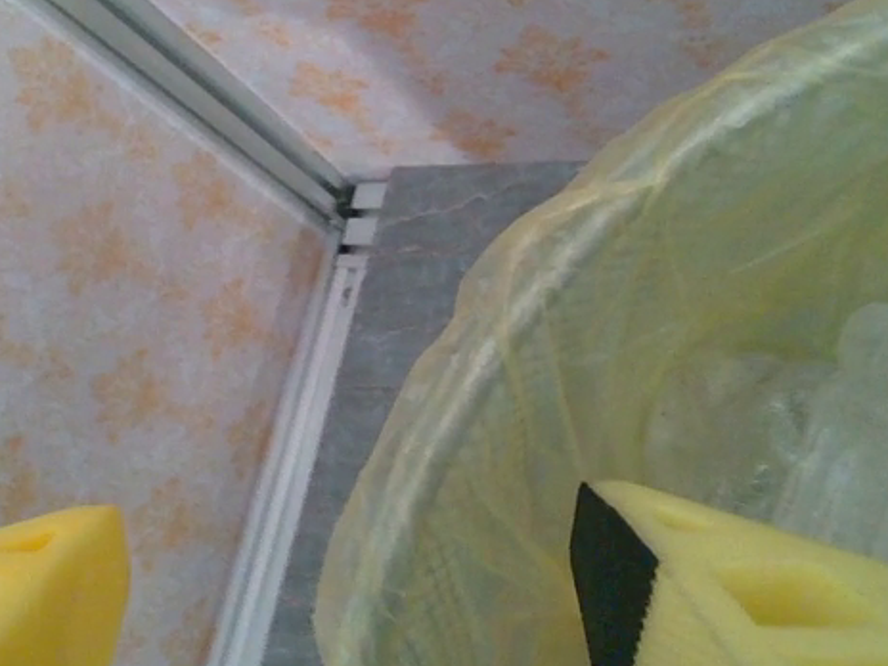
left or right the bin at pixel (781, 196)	right
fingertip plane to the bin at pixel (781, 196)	2.4 in
